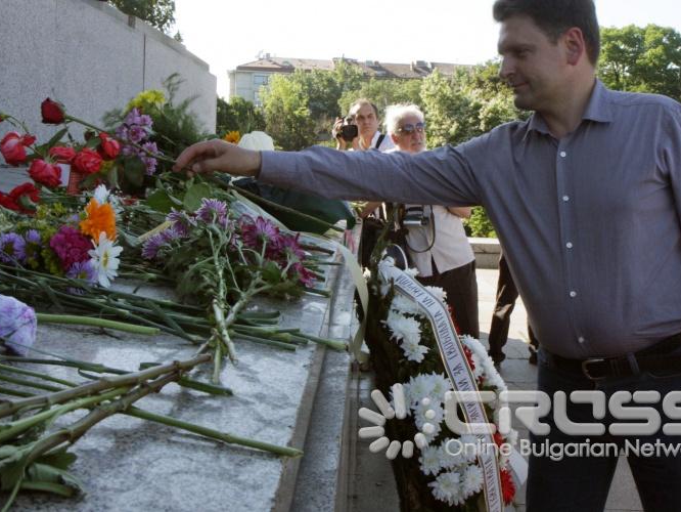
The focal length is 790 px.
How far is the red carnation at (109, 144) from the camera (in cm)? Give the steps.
Opposite edges: (109, 134), (109, 159)
Real span ~ 9.5 cm
Span in the image = 159 - 134 = 25 px
Depth = focal length * real span / span in the image = 790 * 9.5 / 25 = 300.2 cm
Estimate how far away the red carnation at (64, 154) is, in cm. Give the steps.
Opposite edges: (50, 154), (75, 154)
Real span ~ 9.3 cm
Span in the image = 75 - 50 = 25 px
Depth = focal length * real span / span in the image = 790 * 9.3 / 25 = 293.9 cm
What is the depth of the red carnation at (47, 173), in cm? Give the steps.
Opposite edges: (27, 171), (62, 171)
Real span ~ 12.1 cm
Span in the image = 62 - 27 = 35 px
Depth = focal length * real span / span in the image = 790 * 12.1 / 35 = 273.1 cm
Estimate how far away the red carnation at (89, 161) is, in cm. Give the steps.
Opposite edges: (73, 156), (101, 167)
Real span ~ 10.5 cm
Span in the image = sqrt((101 - 73)**2 + (167 - 156)**2) = 30 px
Depth = focal length * real span / span in the image = 790 * 10.5 / 30 = 276.5 cm
